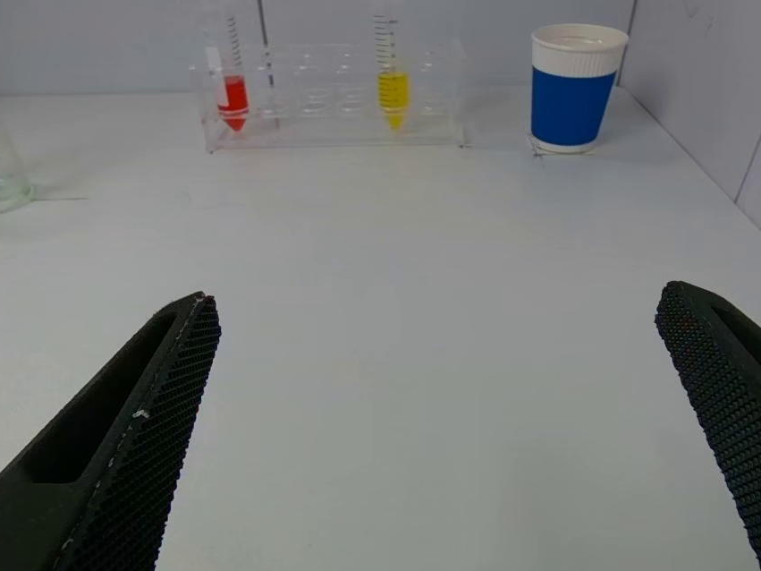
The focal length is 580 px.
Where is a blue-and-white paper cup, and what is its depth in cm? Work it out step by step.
Position in the image: (578, 50)
Opposite edges: (533, 88), (611, 89)
Size in the image = √((611 - 533)² + (89 - 88)²) = 78 px
Actual size ≈ 6.3 cm
Depth = focal length · actual size / size in the image = 580 · 6.3 / 78 = 46.8 cm
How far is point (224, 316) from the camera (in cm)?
34.5
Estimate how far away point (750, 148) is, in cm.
41.8
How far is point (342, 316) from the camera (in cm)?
34.3
